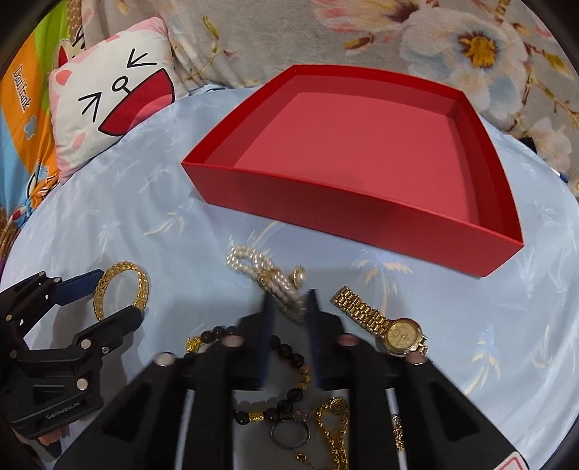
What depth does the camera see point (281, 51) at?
30.0 cm

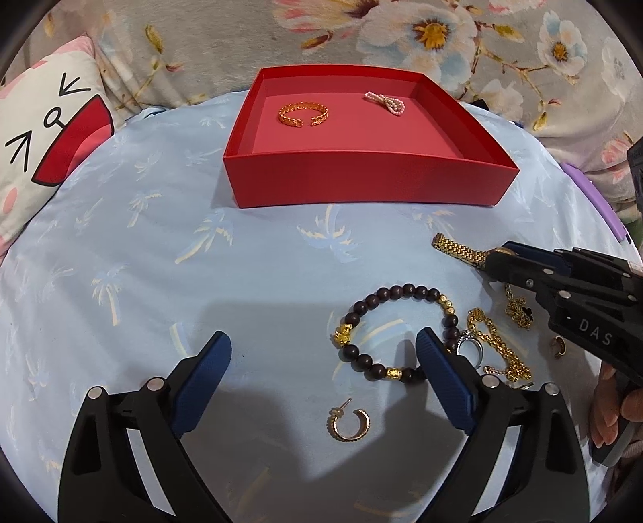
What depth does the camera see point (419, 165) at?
15.4 cm

